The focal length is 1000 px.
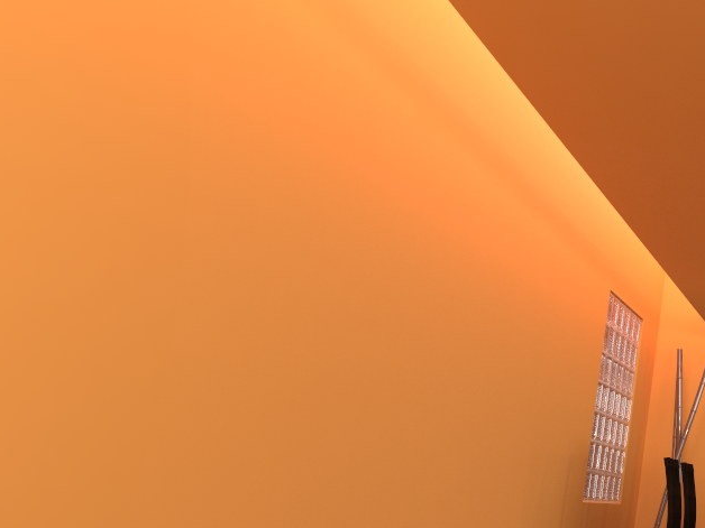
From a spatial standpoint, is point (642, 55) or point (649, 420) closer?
point (642, 55)

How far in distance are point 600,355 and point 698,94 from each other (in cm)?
338

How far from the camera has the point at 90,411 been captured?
202 centimetres

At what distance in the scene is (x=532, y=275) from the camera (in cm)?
465

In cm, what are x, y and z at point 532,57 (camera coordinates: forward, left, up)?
(268, -48, 55)

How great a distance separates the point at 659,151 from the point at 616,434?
3.68 m

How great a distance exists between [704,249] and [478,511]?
1555 millimetres

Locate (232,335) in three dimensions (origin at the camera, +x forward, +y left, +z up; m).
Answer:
(2.46, 0.30, -0.18)

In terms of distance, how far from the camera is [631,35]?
244 centimetres

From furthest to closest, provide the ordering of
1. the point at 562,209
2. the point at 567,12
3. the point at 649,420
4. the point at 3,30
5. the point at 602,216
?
the point at 649,420 > the point at 602,216 > the point at 562,209 > the point at 567,12 > the point at 3,30

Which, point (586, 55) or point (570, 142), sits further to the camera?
point (570, 142)

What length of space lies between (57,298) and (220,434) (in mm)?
700

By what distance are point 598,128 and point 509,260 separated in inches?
48.4

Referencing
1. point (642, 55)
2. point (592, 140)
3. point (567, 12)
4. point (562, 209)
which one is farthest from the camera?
point (562, 209)

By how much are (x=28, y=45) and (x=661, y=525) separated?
6.52 m

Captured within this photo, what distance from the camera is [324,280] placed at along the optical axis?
2.87 metres

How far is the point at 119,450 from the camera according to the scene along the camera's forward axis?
2113 millimetres

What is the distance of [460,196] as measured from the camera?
376 centimetres

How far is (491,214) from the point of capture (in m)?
4.07

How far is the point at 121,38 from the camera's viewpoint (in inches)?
78.5

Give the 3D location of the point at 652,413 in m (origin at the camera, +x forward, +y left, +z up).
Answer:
(7.42, -2.16, -1.07)

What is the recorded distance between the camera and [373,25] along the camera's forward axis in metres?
2.99

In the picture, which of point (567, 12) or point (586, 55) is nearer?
point (567, 12)
